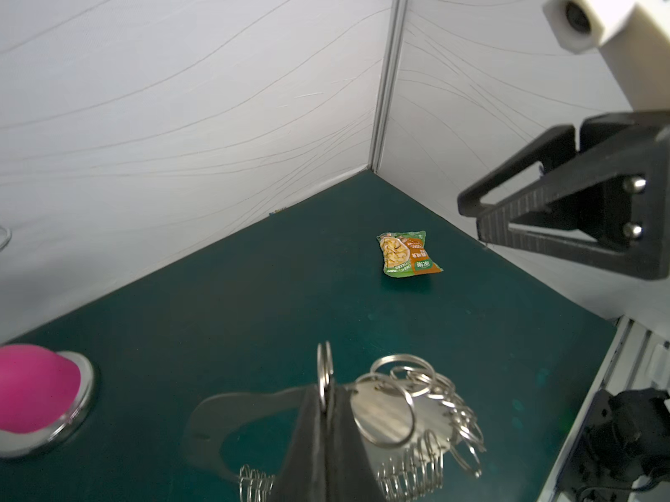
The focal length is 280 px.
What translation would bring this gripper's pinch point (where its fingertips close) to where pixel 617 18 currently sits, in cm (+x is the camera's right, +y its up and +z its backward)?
(13.3, 14.8, -3.5)

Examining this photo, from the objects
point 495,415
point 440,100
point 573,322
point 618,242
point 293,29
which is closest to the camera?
point 618,242

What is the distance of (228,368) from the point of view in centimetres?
50.1

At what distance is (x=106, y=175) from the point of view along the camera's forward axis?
47.9 centimetres

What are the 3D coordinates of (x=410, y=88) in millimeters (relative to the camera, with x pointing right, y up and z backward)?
(209, 426, -783)

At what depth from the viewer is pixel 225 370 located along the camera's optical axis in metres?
0.50

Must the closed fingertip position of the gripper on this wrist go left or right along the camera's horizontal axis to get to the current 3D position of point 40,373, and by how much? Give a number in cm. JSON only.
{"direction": "left", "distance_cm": 33.1}

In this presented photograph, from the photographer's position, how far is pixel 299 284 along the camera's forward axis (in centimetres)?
62.9

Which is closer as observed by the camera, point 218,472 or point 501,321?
point 218,472

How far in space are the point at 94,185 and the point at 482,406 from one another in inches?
29.69

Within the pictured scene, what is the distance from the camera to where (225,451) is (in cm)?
42.4

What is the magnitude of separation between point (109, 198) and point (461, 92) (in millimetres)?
790

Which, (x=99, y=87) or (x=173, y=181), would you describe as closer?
(x=99, y=87)

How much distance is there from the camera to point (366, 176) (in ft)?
3.04

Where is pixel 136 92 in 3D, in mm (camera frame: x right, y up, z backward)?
(-325, 244, -443)

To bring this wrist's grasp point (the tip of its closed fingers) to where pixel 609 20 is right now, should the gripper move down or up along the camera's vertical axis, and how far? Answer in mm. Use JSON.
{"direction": "up", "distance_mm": 147}

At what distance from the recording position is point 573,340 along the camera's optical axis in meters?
0.58

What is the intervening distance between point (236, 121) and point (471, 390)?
66.4cm

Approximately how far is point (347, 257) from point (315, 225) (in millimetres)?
134

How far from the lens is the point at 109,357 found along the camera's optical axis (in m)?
0.50

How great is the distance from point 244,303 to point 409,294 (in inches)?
13.98

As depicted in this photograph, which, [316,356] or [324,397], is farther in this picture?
[316,356]

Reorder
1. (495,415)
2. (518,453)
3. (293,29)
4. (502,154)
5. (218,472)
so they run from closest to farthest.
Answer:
(218,472), (518,453), (495,415), (293,29), (502,154)

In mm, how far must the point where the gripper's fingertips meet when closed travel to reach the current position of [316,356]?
450

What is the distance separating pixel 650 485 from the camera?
1.309ft

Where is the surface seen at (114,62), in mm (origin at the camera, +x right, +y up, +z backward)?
(-332, 266, -406)

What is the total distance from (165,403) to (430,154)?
823 mm
